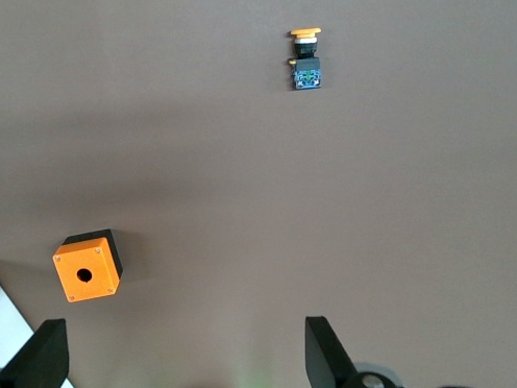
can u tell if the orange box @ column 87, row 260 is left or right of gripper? Left for the orange box @ column 87, row 260.
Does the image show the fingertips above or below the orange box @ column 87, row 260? In the image, the fingertips are below the orange box @ column 87, row 260.
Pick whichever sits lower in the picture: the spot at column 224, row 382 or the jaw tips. In the picture, the spot at column 224, row 382 appears lower than the jaw tips.
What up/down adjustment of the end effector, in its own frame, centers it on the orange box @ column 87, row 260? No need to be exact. It's 10 centimetres down.
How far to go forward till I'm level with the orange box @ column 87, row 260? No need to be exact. I'd say 40 centimetres.
